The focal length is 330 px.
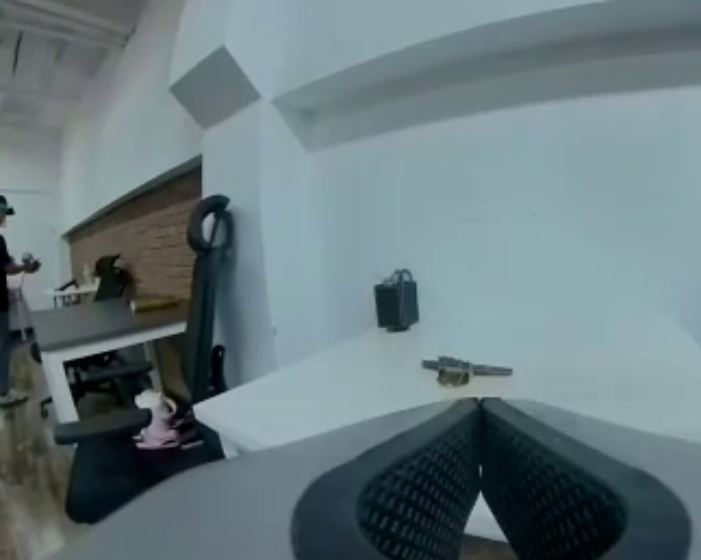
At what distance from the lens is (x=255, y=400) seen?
61.2 cm

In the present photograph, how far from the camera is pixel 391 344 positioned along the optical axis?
2.711 feet

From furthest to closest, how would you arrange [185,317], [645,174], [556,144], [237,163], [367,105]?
1. [185,317]
2. [237,163]
3. [367,105]
4. [556,144]
5. [645,174]

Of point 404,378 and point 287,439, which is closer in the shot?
point 287,439

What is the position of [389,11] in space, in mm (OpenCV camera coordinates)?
(52, -743, 759)

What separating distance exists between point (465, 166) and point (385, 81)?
1.317ft

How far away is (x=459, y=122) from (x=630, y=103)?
1.562 feet

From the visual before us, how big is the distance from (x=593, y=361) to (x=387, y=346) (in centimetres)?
48.2

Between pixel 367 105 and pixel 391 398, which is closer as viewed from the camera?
pixel 391 398

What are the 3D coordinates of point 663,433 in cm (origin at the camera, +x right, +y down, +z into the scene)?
(34.9, 20.4, 25.8)

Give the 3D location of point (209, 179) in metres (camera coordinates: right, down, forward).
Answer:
(-0.582, -0.386, 1.339)

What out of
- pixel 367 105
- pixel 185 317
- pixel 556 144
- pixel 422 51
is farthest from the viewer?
pixel 185 317

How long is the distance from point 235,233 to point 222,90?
513 mm

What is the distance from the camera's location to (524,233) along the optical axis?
2.472 feet

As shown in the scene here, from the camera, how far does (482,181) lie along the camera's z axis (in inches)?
31.87

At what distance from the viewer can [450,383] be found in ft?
1.794

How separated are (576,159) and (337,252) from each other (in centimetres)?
82.8

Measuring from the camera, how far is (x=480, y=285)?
0.854 metres

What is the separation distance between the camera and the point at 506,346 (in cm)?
66.9

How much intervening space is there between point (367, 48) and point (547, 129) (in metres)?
0.556

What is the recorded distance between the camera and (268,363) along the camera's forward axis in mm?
1200

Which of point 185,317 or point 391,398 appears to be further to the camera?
point 185,317

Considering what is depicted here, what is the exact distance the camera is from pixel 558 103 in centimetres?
64.3
